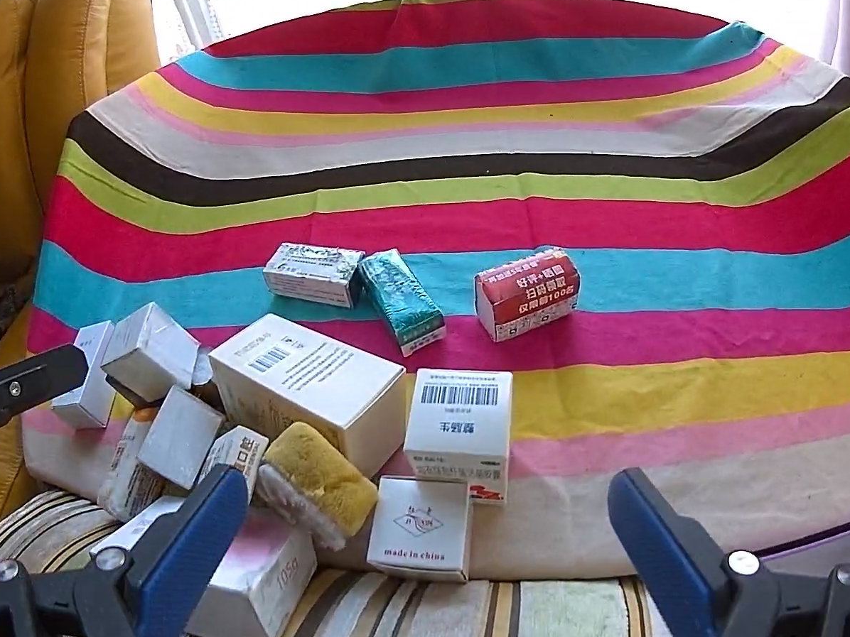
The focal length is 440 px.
Q1. Determine the physical width of the teal packet near column 416, row 319. A rough figure will do.
A1. Roughly 0.03 meters

Q2. I need to know which is nearer the camera, the teal packet near column 416, row 319 or the long white carton near column 278, row 371.
A2. The long white carton

